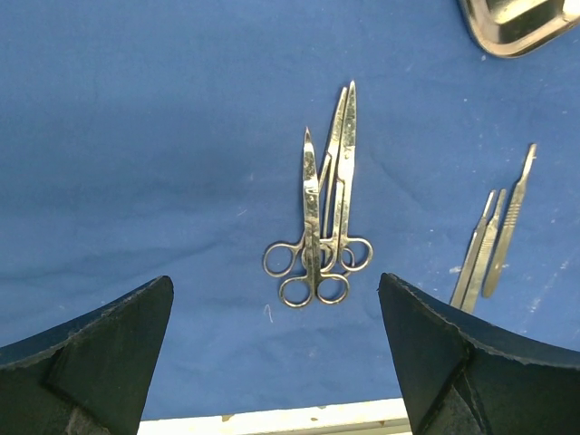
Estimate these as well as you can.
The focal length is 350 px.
[INFO] the spot at (467,242) camera depth (mm): 280
[INFO] the spot at (275,115) z-depth (mm): 224
[INFO] the spot at (130,56) distance from lens (mm): 201
[INFO] depth of the spot at (511,187) (mm): 267
[INFO] depth to the spot at (167,217) (mm): 235
